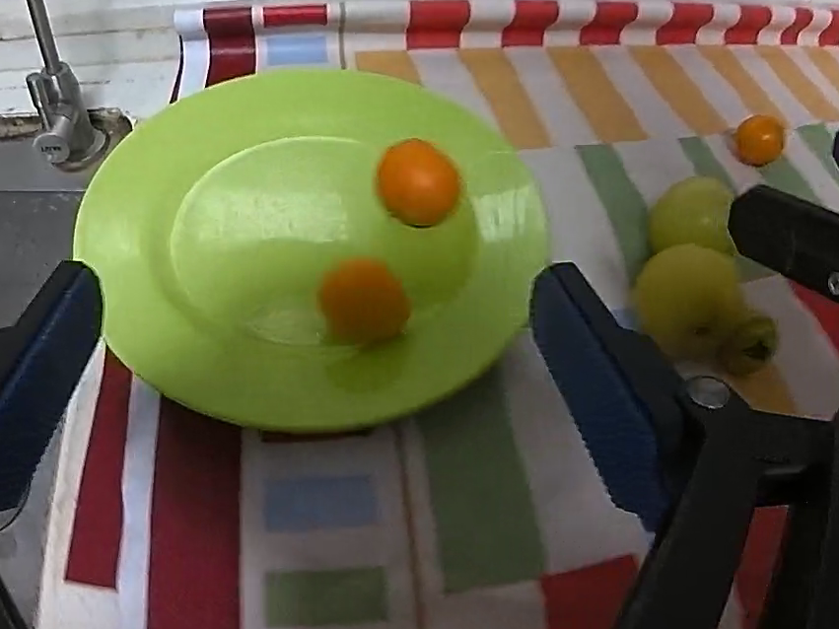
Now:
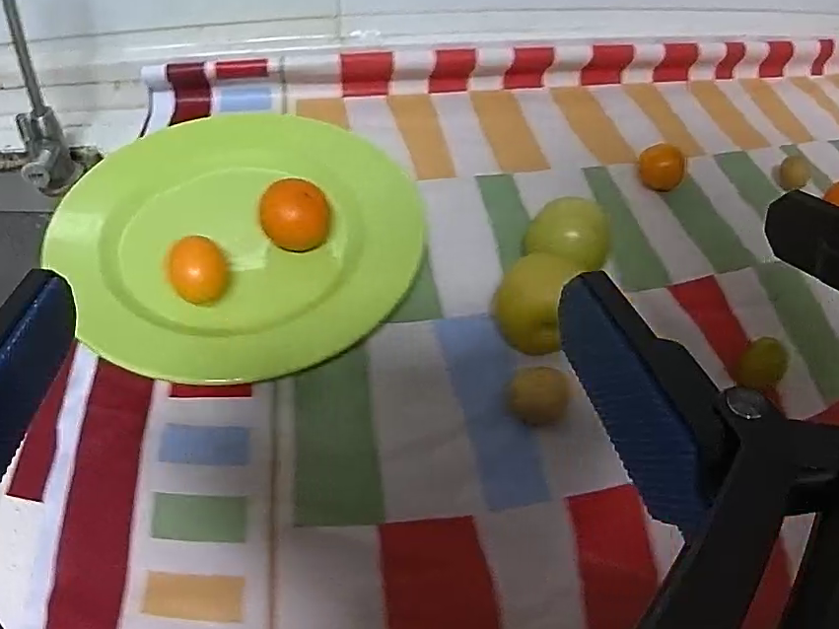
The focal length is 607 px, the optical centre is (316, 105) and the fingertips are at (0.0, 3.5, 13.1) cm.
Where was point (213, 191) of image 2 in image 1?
[275, 166]
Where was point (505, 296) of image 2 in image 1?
[647, 292]
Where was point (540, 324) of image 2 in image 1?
[696, 329]
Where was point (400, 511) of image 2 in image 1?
[561, 557]
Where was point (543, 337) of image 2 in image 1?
[699, 342]
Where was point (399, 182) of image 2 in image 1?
[499, 154]
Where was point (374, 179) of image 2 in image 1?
[471, 151]
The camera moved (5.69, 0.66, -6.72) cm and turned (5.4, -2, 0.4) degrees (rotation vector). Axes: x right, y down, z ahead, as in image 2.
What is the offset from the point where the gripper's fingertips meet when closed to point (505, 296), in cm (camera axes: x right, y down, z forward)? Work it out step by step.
In image 1: (647, 292)
Lens distortion: too large to triangulate
Depth by eye ≈ 26.2 cm
Right of the camera ≈ 8.7 cm
Down from the camera ≈ 8.8 cm
From the fingertips = (right, down, depth) - fingertips = (8.7, 8.8, 26.2) - (0.0, 3.5, 13.1) = (8.7, 5.3, 13.1) cm
Between the fingers? no
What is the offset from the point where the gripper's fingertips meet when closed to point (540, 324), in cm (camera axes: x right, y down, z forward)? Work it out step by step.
In image 1: (696, 329)
Lens distortion: too large to triangulate
Depth by eye ≈ 25.0 cm
Right of the camera ≈ 10.2 cm
Down from the camera ≈ 10.0 cm
From the fingertips = (right, down, depth) - fingertips = (10.2, 10.0, 25.0) - (0.0, 3.5, 13.1) = (10.2, 6.5, 11.9) cm
Between the fingers? no
